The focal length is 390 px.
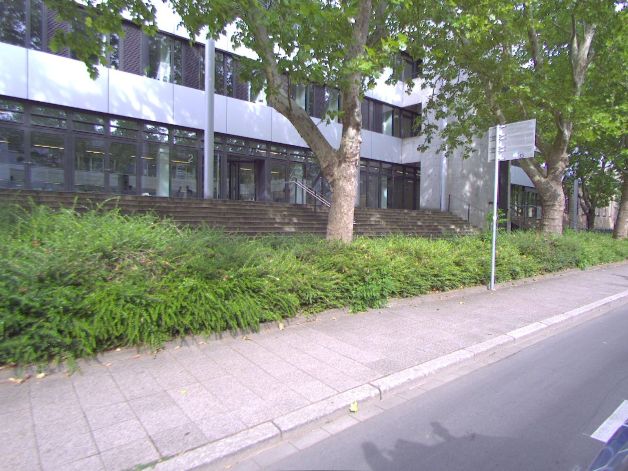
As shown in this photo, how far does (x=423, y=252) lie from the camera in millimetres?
7775

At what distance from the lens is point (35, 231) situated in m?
4.49

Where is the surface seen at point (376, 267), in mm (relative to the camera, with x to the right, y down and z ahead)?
(1032, 498, 6384)

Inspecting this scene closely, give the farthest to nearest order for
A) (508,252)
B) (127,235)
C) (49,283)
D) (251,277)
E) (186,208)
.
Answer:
(186,208) > (508,252) > (251,277) > (127,235) > (49,283)

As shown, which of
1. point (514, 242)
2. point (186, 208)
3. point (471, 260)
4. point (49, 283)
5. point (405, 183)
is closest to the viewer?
point (49, 283)

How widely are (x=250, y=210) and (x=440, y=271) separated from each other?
8.14m

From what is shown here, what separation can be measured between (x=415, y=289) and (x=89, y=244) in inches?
201

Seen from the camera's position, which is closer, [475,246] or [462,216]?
[475,246]

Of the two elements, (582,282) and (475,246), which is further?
(582,282)

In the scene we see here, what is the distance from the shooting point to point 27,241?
4292 mm

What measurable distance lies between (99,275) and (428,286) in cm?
572

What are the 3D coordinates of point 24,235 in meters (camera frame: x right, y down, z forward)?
(-3.08, 0.00, 4.23)

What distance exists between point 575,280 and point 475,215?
14108 millimetres

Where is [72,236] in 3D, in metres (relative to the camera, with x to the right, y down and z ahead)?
(-2.58, 0.01, 4.22)

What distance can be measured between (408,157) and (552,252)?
15.9 m

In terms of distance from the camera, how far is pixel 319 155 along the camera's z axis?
6816 millimetres

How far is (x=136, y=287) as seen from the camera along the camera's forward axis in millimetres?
3979

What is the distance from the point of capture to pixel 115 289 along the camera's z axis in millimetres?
3884

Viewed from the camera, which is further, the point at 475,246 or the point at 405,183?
the point at 405,183

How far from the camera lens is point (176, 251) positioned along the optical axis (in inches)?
189

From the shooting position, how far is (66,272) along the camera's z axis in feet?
12.6

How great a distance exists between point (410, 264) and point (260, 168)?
14.7 metres

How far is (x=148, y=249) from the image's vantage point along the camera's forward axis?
4.52 metres
